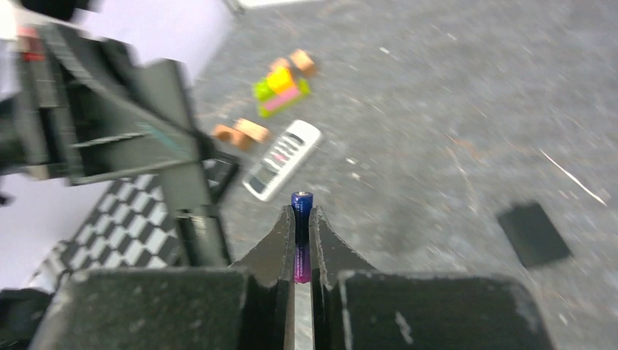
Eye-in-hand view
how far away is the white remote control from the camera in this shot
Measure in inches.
Around 18 in.

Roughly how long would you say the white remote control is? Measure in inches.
Around 5 in.

